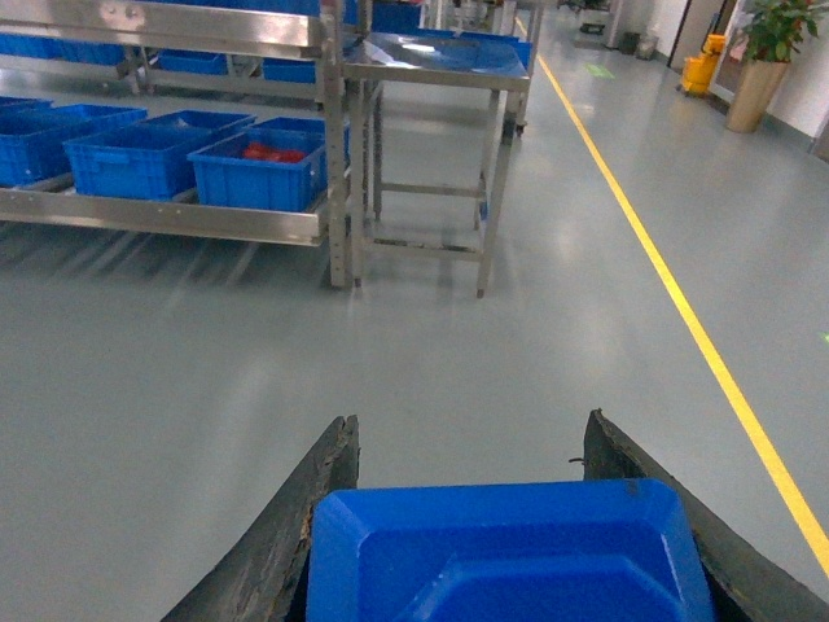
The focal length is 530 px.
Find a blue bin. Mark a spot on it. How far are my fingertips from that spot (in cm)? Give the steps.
Where the fingertips would meet: at (471, 443), depth: about 10.0 cm
Blue bin: at (571, 551), depth: about 6.1 cm
Ahead = object depth - fingertip depth = 6.1 - 10.0 = -3.9 cm
Right of the fingertips: about 0.8 cm
Down from the fingertips: about 0.4 cm
Straight-line distance = sqrt(ahead^2 + right^2 + down^2) = sqrt((-3.9)^2 + 0.8^2 + 0.4^2) = 4.0 cm
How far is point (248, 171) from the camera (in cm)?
157.9
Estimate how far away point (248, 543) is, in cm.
6.4
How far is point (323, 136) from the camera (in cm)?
199.8
